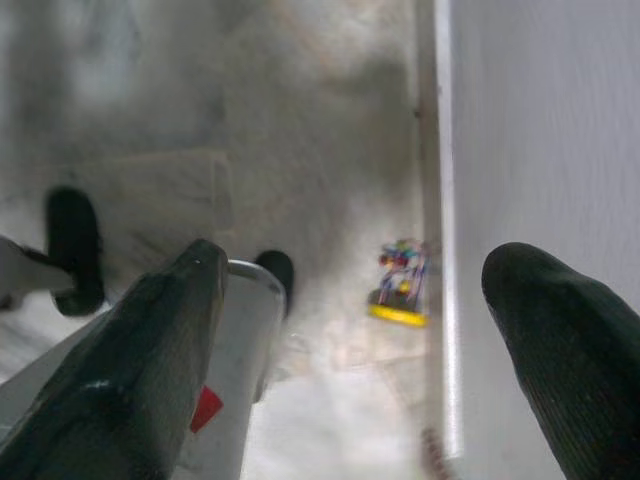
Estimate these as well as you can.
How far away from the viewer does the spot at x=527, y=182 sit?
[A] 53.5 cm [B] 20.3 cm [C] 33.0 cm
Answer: C
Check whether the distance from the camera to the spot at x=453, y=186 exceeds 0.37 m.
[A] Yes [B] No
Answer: A
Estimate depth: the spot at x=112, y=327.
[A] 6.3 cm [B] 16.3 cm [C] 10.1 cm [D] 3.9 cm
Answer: A
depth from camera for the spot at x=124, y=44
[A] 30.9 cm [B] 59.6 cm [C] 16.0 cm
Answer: B
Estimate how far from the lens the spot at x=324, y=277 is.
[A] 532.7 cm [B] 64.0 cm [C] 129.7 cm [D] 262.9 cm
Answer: B
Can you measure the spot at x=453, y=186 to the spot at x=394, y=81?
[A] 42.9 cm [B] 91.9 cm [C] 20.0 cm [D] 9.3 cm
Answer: C
